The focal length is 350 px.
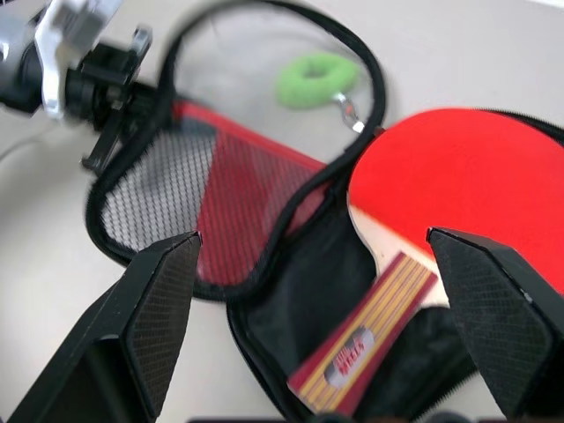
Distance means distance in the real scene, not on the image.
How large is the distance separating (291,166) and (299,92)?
0.285 feet

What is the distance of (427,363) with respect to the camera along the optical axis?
0.181 m

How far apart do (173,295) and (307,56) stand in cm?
30.3

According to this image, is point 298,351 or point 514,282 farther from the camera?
point 298,351

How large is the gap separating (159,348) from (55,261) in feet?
0.701

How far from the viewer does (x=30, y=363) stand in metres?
0.208

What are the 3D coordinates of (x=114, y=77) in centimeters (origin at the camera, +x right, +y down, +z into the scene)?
(-11.4, -9.3, 24.1)

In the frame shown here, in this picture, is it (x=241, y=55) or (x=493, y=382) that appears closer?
(x=493, y=382)

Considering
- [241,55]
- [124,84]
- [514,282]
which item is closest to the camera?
[514,282]

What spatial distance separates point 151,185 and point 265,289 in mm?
109

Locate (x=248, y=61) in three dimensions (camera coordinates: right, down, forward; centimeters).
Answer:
(-2.9, -14.7, 33.8)

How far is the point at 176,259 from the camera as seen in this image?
8.5cm

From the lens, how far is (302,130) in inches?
11.23

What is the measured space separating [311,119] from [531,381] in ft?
0.831

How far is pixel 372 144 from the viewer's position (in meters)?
0.252

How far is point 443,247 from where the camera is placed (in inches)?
3.85

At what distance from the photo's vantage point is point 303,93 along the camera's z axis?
1.004ft

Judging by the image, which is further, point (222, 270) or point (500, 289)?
point (222, 270)

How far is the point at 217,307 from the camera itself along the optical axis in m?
0.213

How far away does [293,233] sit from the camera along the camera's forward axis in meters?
0.233

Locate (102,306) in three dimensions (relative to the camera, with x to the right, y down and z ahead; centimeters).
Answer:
(-3.3, 1.8, 6.5)

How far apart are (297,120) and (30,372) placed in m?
0.254

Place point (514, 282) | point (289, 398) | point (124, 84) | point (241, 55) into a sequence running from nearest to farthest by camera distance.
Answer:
point (514, 282) → point (289, 398) → point (124, 84) → point (241, 55)
